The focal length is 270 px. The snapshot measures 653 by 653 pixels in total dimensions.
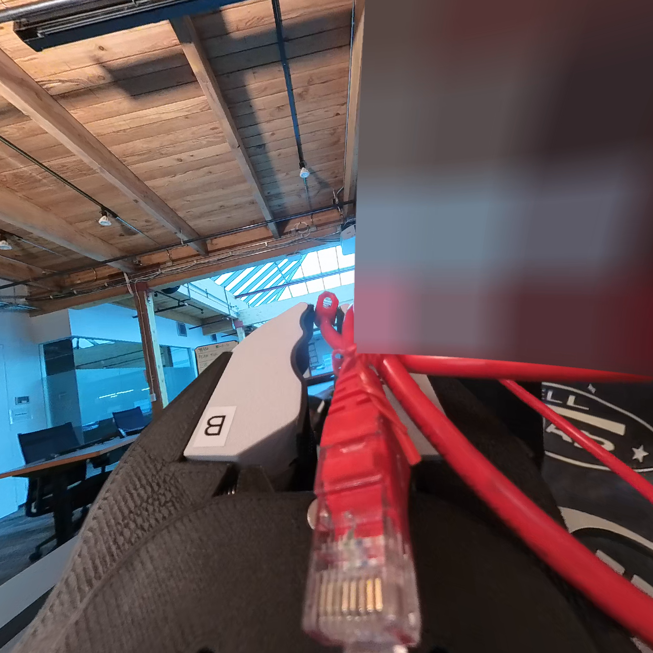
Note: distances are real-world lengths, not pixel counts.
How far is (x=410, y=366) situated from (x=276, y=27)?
297.2cm

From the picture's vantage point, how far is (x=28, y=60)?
1896mm

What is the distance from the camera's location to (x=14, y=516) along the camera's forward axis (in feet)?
11.708

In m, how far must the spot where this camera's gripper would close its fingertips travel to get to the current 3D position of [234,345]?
1.627

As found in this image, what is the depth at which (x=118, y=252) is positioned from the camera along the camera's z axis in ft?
13.997

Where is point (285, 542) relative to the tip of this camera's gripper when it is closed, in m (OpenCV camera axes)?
(-0.006, 0.046, -0.098)

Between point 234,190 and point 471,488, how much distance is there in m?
4.236

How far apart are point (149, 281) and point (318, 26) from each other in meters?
4.181

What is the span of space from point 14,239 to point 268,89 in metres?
3.819

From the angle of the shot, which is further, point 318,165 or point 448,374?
point 318,165

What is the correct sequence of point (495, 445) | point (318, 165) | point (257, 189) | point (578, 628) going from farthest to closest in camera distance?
point (318, 165) > point (257, 189) > point (495, 445) > point (578, 628)

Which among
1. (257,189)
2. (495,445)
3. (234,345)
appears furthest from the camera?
(257,189)

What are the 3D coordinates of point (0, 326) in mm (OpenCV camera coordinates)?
(-4931, -3, 4144)

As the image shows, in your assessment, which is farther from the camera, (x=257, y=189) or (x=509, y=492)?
(x=257, y=189)

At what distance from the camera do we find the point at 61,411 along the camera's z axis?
452.1 cm

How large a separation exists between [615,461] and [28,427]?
6428 mm

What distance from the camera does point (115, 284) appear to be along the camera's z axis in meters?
4.585

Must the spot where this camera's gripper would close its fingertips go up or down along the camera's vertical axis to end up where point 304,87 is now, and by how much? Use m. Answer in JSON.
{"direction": "up", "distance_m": 2.179}

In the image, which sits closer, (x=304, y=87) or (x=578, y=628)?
(x=578, y=628)

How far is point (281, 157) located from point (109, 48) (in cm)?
165.7

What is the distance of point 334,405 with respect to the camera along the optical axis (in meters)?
0.068

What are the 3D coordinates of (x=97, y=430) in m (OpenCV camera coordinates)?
(-3.927, 1.773, 4.690)

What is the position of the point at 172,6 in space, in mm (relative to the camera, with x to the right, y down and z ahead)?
(-836, -1737, 1486)

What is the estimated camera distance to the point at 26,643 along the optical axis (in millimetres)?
39

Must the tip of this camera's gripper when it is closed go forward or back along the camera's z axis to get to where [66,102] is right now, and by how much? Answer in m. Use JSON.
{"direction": "forward", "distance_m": 2.052}

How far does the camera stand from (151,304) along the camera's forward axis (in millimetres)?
4713

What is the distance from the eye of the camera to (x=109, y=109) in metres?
2.322
